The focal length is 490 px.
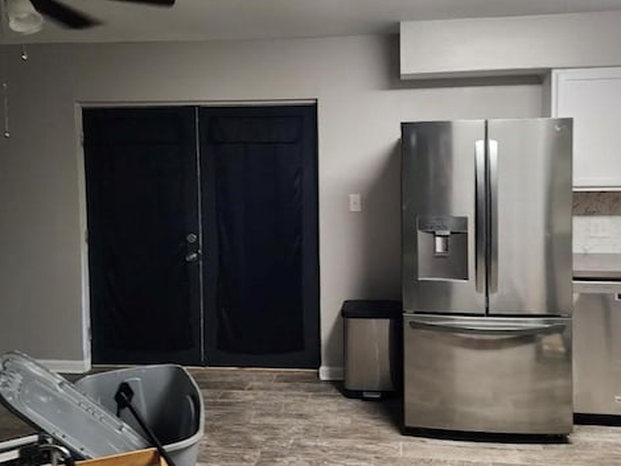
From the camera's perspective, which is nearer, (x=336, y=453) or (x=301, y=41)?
(x=336, y=453)

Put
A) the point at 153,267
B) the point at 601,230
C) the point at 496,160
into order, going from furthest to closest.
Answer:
the point at 153,267, the point at 601,230, the point at 496,160

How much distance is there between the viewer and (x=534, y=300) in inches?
101

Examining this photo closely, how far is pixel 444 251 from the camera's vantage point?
2684 mm

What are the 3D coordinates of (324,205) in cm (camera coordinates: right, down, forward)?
(10, -20, 353)

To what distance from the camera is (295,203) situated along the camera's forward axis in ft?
11.8

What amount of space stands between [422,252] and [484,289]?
383mm

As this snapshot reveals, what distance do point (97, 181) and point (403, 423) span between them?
2.76 m

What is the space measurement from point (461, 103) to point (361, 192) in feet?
3.04

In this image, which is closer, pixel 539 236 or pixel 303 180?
pixel 539 236

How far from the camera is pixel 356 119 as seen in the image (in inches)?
135

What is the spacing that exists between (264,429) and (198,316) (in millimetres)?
1169

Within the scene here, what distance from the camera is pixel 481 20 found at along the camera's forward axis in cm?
289

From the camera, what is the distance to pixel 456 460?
8.35 feet

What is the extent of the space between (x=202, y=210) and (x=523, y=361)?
2394 millimetres

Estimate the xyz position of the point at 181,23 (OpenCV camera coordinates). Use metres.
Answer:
(-0.81, -1.33, 3.11)

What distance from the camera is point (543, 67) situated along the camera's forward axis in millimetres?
2882

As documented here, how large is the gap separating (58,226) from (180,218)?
2.97 ft

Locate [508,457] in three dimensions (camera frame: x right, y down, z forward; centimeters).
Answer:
(102, 116, 255)

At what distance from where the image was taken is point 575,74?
283 centimetres

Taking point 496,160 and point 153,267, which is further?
point 153,267

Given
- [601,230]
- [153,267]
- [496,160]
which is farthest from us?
[153,267]

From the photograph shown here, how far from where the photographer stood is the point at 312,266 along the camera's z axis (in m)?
3.64
